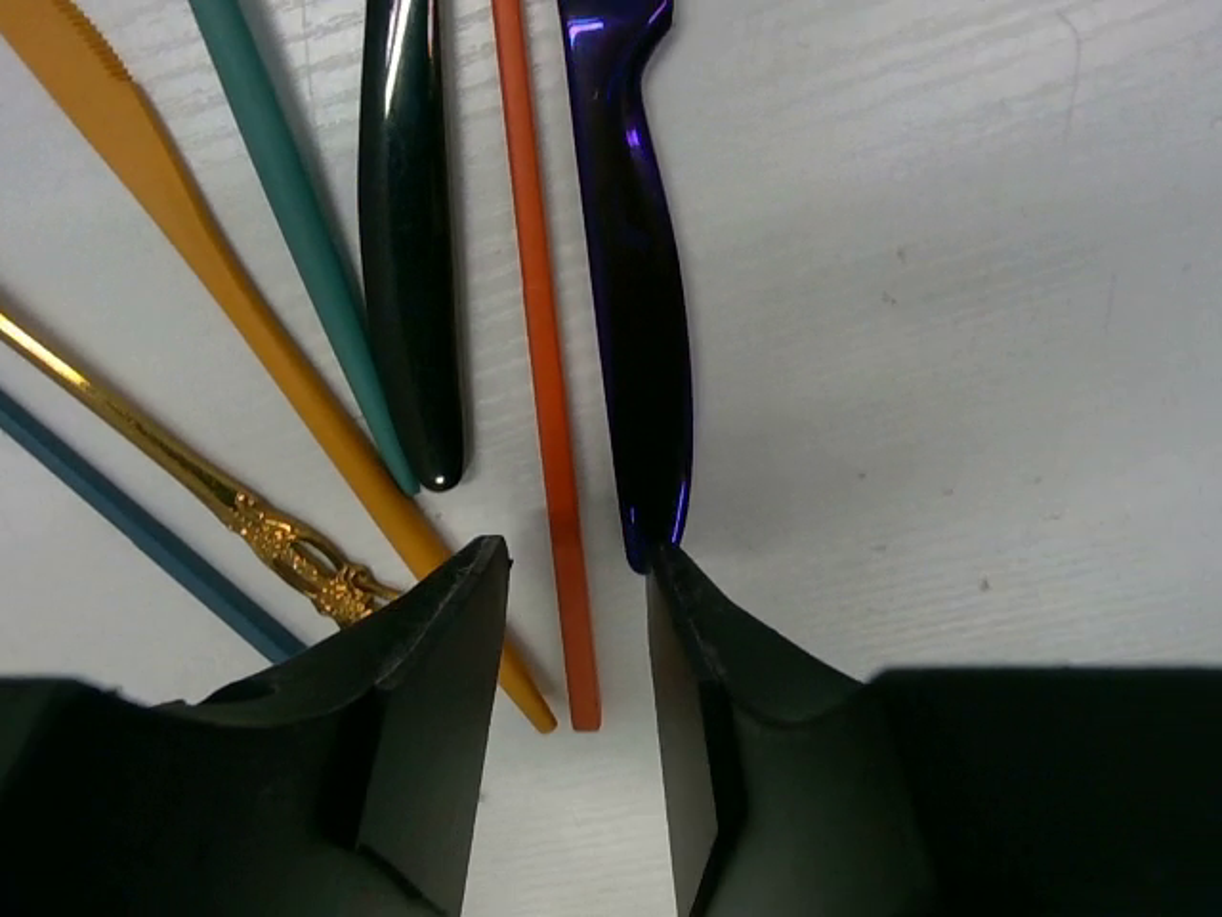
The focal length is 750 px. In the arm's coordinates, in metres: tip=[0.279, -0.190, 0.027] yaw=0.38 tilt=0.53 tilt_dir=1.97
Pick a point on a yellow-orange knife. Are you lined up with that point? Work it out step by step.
Yellow-orange knife: at (52, 37)
Spot straight below the gripper: (578, 536)
Error right in the image ≈ -0.090 m
Error up in the image ≈ 0.093 m
Image right, in the arm's axes = (cos(yaw), sin(yaw)) = (cos(0.38), sin(0.38)) = (0.929, 0.371)
Image up, in the arm's axes = (-sin(yaw), cos(yaw)) = (-0.371, 0.929)
Move = error right · image right + error up · image up = -0.090 · (0.929, 0.371) + 0.093 · (-0.371, 0.929) = (-0.118, 0.053) m
Goal = tip + move = (0.279, -0.190) + (-0.118, 0.053) = (0.161, -0.137) m
Distance to move = √((-0.118)² + 0.053²) = 0.129 m
Lined up (within 0.02 m)? 0.129 ≥ 0.02, so no
